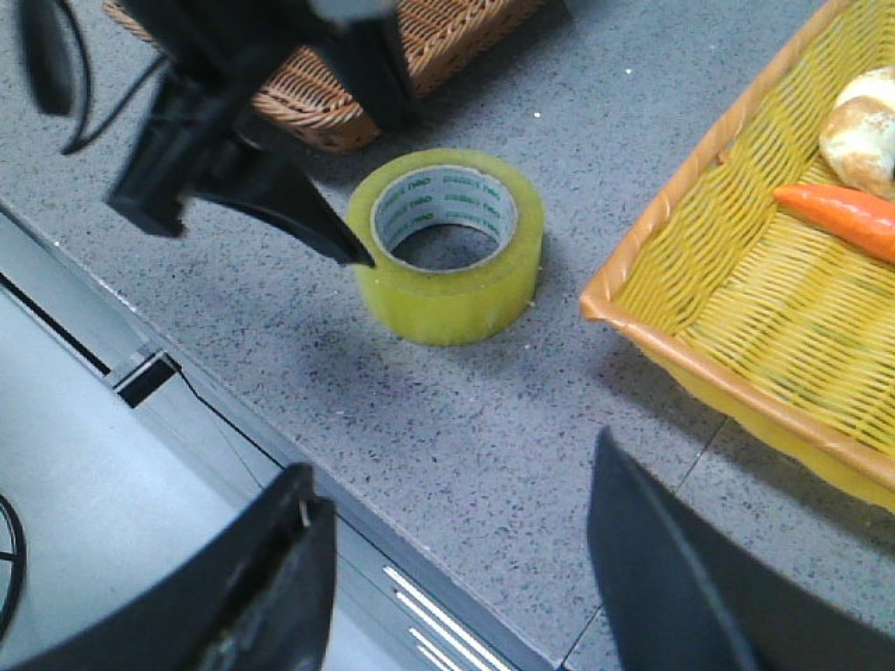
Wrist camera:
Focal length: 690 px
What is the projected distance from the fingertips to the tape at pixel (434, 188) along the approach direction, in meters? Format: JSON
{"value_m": 0.318}
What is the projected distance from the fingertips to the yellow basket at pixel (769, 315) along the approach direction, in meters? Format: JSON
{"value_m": 0.254}
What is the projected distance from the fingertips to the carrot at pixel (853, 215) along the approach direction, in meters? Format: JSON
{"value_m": 0.286}
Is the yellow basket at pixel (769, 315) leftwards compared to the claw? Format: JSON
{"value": false}
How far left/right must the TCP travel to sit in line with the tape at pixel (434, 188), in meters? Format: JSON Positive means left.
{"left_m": 0.011}
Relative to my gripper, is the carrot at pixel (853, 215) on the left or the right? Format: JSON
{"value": "right"}
